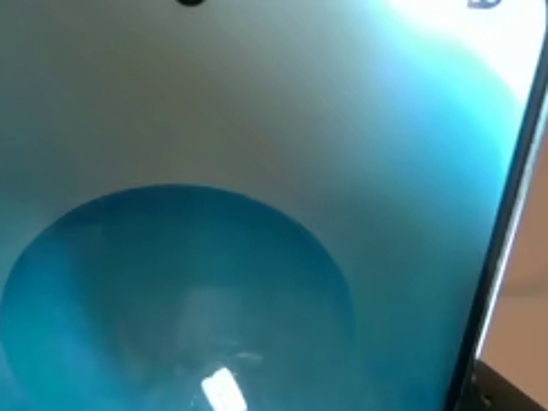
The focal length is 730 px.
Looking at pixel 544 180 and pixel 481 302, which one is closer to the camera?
pixel 481 302

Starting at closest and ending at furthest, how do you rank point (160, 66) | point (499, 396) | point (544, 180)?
point (160, 66)
point (499, 396)
point (544, 180)

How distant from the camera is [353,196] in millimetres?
76

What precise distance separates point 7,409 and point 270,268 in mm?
36

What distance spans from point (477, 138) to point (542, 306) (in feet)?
2.944

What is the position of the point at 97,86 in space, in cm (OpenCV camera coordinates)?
(-1.7, -1.1, 6.7)

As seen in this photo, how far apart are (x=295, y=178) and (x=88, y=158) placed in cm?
2.1

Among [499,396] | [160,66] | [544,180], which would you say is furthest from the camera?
[544,180]

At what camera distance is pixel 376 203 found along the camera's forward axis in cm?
7.7

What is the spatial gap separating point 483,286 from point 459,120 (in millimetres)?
21

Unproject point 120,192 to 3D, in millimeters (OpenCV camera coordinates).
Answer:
(-16, -1, 73)

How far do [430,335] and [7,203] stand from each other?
4.9 cm

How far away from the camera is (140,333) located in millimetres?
82

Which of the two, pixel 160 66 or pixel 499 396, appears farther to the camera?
pixel 499 396

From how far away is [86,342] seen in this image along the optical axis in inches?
3.24

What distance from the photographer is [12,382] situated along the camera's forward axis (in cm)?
8.4

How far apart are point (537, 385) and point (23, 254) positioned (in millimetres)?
936

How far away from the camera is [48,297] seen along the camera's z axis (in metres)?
0.079

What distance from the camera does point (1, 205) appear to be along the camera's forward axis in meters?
0.073

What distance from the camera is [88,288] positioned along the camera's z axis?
7.9 cm

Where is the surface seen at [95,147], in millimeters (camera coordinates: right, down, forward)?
(-18, -6, 71)

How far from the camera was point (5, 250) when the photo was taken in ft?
0.247

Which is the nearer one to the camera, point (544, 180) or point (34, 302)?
point (34, 302)
